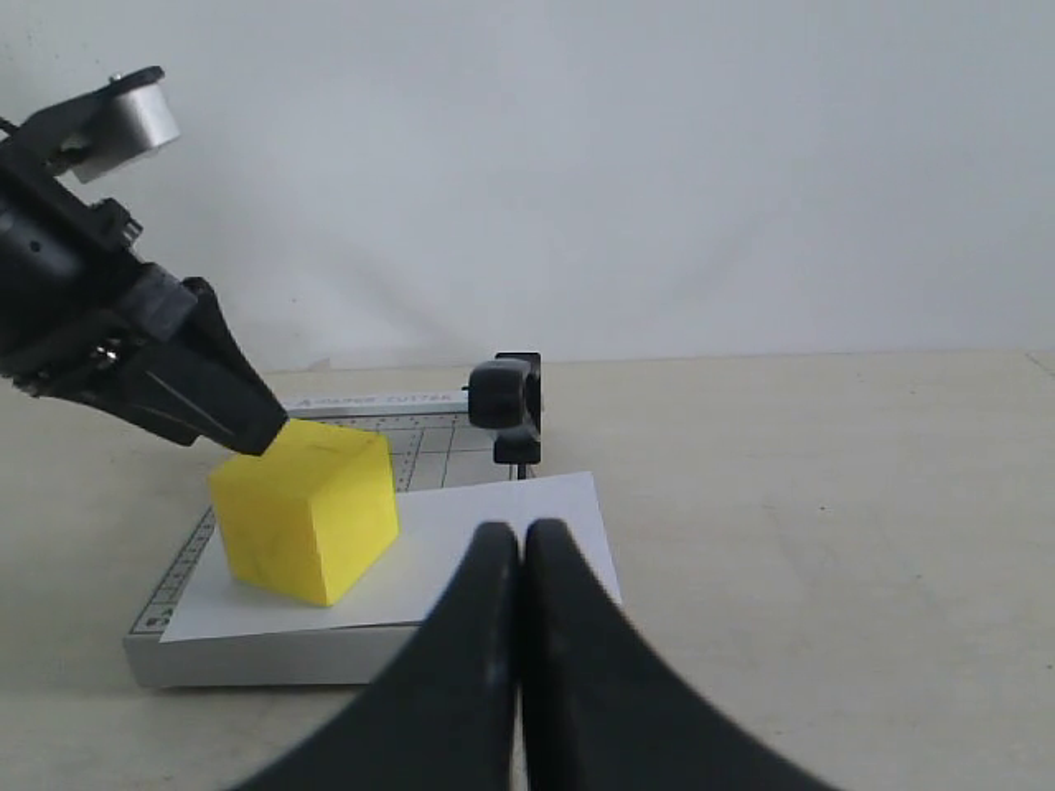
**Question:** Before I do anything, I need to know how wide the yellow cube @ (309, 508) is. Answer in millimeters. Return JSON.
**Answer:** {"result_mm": 85}

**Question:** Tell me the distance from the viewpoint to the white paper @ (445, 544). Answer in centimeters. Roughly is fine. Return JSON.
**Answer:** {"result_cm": 42}

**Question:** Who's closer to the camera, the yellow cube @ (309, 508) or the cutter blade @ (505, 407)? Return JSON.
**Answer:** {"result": "cutter blade"}

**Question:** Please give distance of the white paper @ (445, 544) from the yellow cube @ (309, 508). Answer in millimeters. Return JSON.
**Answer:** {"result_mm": 86}

